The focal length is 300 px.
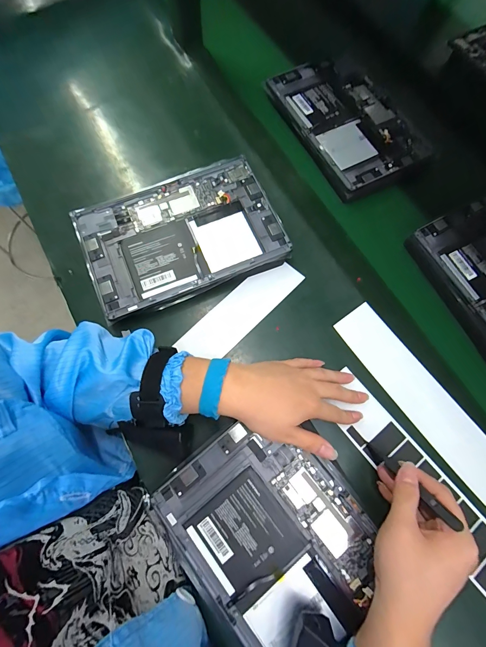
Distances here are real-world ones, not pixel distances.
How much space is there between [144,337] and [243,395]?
0.122 m

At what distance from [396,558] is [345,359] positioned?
0.202 metres

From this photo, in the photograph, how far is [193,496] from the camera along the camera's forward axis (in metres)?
0.325

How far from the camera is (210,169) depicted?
44.3 cm

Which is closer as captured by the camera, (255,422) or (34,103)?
(255,422)

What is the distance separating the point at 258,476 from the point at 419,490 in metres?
0.153

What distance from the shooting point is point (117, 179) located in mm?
471

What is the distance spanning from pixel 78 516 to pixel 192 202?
0.379 meters

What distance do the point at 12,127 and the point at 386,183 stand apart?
62.5 centimetres

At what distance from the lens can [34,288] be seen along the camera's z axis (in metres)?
1.194

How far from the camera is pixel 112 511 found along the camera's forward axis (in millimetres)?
255

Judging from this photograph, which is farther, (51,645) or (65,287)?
(65,287)

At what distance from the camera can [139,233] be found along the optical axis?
1.364ft

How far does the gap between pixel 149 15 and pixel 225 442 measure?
765mm

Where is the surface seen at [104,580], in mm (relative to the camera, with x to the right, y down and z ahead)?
(-102, 190, 225)

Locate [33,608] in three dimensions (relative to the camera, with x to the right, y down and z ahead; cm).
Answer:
(-11.8, 16.1, 17.2)

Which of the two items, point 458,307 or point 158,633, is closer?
point 158,633

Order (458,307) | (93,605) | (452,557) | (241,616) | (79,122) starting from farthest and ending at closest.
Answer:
(79,122) → (458,307) → (241,616) → (452,557) → (93,605)

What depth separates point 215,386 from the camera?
0.290 m

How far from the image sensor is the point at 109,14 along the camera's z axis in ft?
1.974

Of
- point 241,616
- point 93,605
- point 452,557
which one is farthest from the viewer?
point 241,616

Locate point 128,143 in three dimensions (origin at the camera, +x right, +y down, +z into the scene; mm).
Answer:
(-189, -297, 501)

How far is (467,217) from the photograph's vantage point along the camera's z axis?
0.432 metres
